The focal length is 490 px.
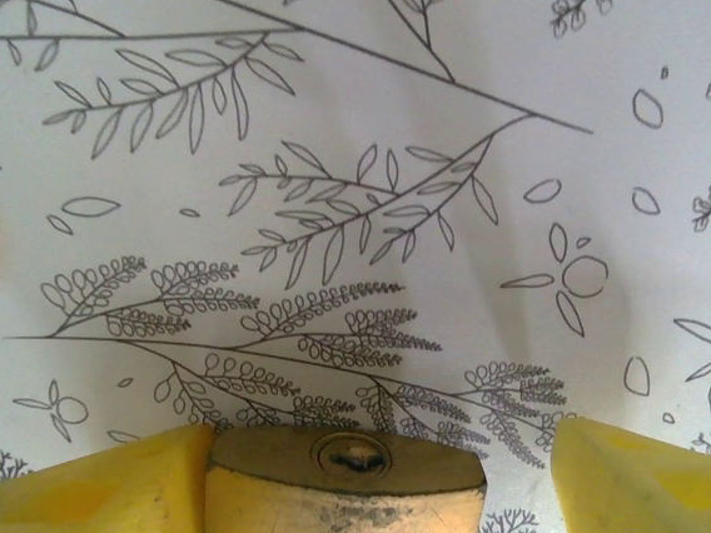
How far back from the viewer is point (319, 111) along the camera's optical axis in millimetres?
78

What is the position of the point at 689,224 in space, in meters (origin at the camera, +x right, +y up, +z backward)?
(0.058, 0.007, -0.082)

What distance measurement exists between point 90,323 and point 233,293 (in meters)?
0.026

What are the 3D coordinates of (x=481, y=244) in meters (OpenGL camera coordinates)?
(0.022, 0.004, -0.083)

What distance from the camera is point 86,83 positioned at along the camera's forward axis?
77mm

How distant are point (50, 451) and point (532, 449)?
0.094 m

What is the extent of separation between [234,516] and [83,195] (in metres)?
0.058

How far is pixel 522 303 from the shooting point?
0.283ft

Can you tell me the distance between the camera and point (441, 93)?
7.6 centimetres

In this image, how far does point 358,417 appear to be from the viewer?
9.3cm

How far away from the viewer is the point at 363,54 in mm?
75

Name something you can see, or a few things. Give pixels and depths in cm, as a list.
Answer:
- padlock (346,487): 7.6 cm

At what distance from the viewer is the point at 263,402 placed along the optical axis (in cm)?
9.3

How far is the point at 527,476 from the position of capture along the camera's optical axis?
0.097 m

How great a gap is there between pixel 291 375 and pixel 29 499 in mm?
42
